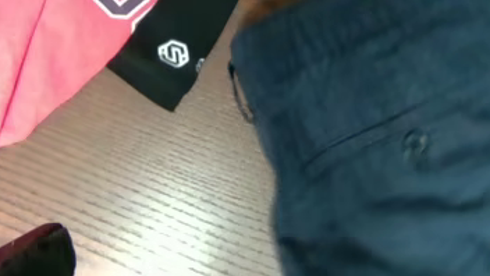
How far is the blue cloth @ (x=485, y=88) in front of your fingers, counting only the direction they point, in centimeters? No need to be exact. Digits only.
20
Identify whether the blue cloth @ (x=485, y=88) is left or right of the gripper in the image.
right
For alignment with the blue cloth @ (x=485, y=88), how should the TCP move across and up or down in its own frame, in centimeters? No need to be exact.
right: 13 / down: 6
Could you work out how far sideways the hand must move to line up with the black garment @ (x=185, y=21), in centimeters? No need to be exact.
left: 6
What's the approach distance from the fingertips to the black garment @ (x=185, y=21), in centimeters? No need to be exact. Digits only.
20
